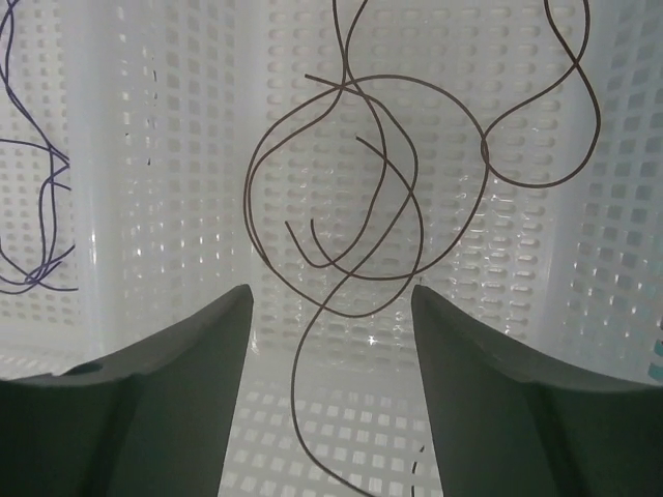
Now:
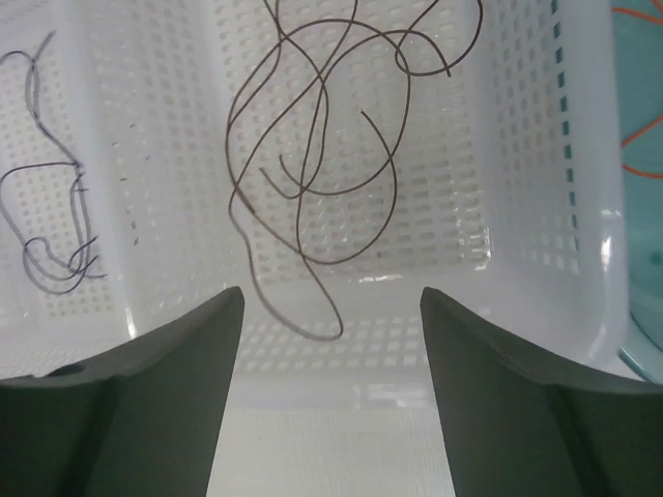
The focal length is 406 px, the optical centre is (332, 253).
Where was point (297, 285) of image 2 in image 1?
[300, 358]
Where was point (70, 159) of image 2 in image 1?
[45, 142]
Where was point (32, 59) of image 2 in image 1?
[10, 2]
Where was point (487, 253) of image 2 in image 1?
hidden
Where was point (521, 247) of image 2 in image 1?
hidden
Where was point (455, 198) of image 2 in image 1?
[502, 316]
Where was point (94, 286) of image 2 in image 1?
[52, 295]
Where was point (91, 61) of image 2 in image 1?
[107, 80]
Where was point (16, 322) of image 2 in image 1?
out of view
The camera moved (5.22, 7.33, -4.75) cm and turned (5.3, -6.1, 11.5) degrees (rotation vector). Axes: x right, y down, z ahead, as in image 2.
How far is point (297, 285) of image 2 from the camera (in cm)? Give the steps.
Match in image 1: (300, 358)
Lens distortion: small
Corrected for the turn = (300, 358) rotated by (-5.3, 6.1, -11.5) degrees = (369, 399)
Shift in y = 399 - 285 = 114 px
Pixels from centre = 399 - 253 = 146 px
Depth = (focal length * move down - pixels from centre * move ahead) / shift = (406 * 7.33 - 146 * (-4.75)) / 114 = (2975.98 - (-693.5)) / 114 = 3669.48 / 114 = 32.2 cm
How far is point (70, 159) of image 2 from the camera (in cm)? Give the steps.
Match in image 1: (45, 142)
Lens distortion: small
Corrected for the turn = (45, 142) rotated by (-5.3, 6.1, -11.5) degrees = (98, 237)
Shift in y = 237 - 159 = 78 px
Pixels from centre = 237 - 253 = -16 px
Depth = (focal length * move down - pixels from centre * move ahead) / shift = (406 * 7.33 - (-16) * (-4.75)) / 78 = (2975.98 - 76) / 78 = 2899.98 / 78 = 37.2 cm
